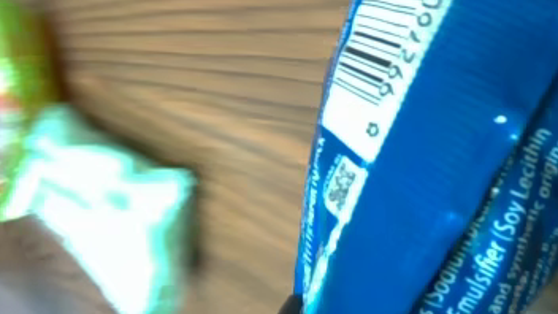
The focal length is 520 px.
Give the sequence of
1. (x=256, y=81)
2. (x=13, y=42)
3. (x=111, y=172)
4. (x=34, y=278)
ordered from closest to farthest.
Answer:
1. (x=256, y=81)
2. (x=111, y=172)
3. (x=13, y=42)
4. (x=34, y=278)

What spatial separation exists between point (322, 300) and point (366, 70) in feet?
0.11

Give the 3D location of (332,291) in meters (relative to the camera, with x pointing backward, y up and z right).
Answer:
(-0.073, -0.019, 0.008)

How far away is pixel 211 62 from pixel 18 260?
419 mm

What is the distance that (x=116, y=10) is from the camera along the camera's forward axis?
9.47 inches

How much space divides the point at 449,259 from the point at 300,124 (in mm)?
113

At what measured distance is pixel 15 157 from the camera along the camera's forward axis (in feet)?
0.98

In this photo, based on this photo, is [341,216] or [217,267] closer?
[341,216]

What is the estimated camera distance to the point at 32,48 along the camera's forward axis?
0.29 meters

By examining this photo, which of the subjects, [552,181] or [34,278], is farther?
[34,278]

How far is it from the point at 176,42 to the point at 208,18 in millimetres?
26

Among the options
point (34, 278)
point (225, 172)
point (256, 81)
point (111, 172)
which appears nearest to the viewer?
point (256, 81)

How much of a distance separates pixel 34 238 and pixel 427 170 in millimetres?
459

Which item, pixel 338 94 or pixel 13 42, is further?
pixel 13 42

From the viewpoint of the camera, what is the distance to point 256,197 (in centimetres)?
20.8

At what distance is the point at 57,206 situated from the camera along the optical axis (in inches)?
11.02

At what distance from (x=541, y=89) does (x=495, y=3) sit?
0.042 ft

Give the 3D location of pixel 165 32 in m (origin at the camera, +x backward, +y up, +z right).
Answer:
(-0.217, 0.051, -0.046)

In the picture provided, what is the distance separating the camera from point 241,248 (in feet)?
0.75

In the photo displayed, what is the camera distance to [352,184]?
0.240 feet

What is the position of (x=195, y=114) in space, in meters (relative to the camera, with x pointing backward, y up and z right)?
(-0.220, 0.018, -0.034)

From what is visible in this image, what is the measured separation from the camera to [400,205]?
0.07m

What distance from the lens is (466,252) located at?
0.212 ft
